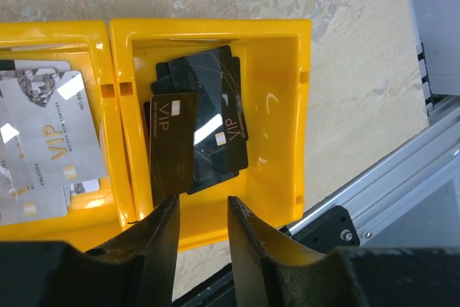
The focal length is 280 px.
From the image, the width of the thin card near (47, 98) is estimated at 5.4 cm.
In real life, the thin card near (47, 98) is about 8.4 cm long.
